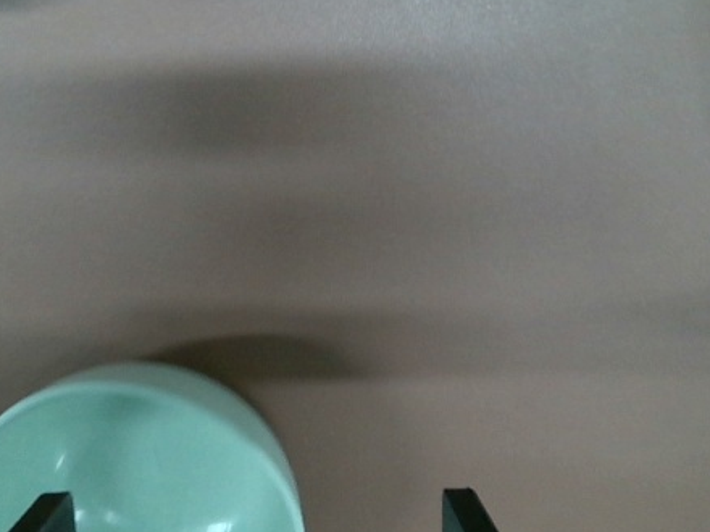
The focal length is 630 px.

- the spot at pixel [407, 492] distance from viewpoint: 11.3 inches
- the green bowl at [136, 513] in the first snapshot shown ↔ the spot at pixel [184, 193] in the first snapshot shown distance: 6.0 inches
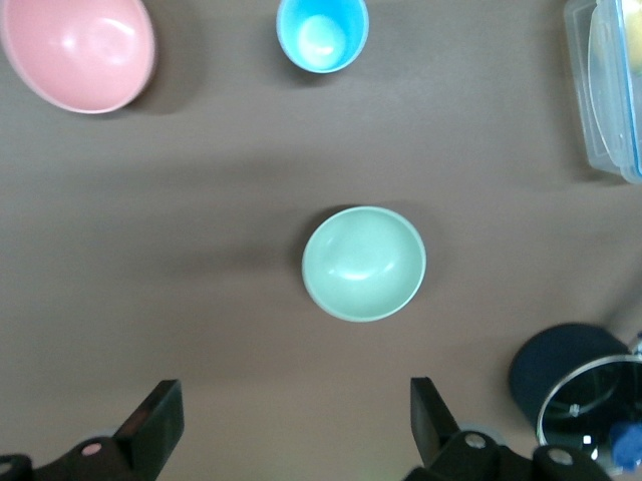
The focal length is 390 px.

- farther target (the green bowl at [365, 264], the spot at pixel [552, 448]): the green bowl at [365, 264]
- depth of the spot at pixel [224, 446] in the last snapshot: 22.5 inches
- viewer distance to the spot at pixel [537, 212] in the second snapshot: 18.3 inches
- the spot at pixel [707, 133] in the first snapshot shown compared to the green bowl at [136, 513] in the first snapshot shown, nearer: the spot at pixel [707, 133] in the first snapshot shown
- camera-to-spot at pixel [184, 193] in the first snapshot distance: 9.6 inches
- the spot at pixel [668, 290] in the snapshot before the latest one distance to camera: 10.0 inches
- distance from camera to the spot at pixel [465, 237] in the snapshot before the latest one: 9.7 inches
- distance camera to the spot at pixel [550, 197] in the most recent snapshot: 18.1 inches
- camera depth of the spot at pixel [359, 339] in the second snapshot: 20.4 inches
